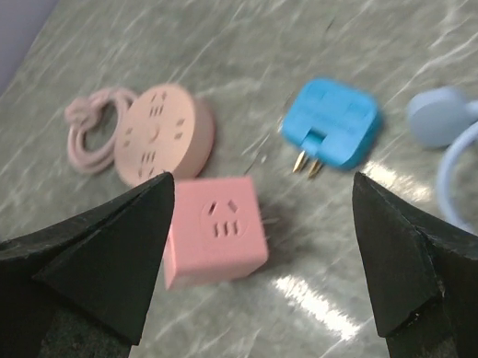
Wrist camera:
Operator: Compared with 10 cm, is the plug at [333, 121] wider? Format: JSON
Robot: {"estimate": false}
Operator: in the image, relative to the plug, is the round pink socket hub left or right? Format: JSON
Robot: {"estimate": "left"}
